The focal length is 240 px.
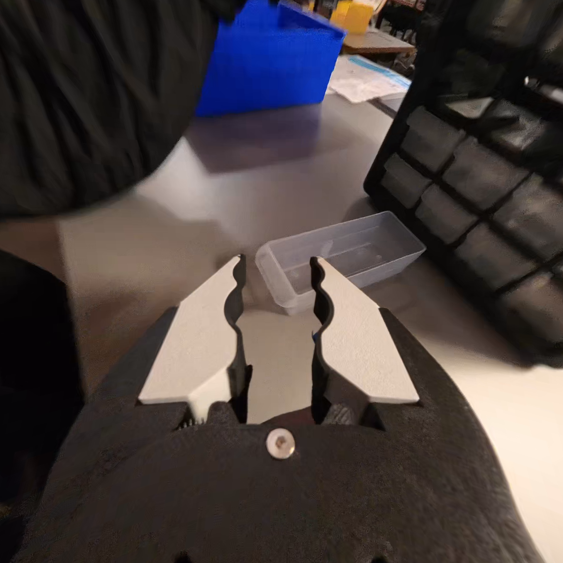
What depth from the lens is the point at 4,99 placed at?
0.17m

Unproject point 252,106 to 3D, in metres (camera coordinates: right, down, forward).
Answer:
(-0.050, -0.301, 0.407)

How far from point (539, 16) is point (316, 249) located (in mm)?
206

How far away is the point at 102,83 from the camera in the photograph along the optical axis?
176 mm

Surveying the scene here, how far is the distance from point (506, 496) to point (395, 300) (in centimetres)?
19.9

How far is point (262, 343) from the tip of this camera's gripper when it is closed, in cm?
7.6

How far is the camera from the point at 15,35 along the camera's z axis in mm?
155

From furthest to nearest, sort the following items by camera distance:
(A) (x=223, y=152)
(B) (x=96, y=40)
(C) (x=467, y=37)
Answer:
(A) (x=223, y=152)
(C) (x=467, y=37)
(B) (x=96, y=40)

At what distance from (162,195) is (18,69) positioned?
125mm

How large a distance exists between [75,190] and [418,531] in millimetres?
300

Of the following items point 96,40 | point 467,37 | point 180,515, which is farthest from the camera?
point 467,37

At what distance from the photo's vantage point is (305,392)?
175 mm

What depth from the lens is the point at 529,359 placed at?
21.7 cm

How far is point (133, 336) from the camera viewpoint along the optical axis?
0.18m

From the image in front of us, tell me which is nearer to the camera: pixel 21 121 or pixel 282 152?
pixel 21 121

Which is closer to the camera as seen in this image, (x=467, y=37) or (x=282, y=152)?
(x=467, y=37)

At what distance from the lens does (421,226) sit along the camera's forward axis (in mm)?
267

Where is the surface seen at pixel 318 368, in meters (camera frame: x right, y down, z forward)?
(0.012, 0.027, 0.075)

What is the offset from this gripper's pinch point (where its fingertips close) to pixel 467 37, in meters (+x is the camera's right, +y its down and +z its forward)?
(0.145, -0.174, 0.030)

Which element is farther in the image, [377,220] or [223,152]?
[223,152]

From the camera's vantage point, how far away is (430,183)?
246 mm

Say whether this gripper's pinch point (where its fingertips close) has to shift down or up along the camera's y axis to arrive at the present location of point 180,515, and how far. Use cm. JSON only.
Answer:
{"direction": "down", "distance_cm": 5.5}

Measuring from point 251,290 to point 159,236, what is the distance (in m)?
0.11

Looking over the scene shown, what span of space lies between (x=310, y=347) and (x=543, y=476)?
18.4cm

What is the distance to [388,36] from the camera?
2.11 metres

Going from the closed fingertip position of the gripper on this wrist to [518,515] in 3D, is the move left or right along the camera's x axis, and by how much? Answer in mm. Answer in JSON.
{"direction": "right", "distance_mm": 48}

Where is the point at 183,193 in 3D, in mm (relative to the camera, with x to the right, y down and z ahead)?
(-115, -103, 275)
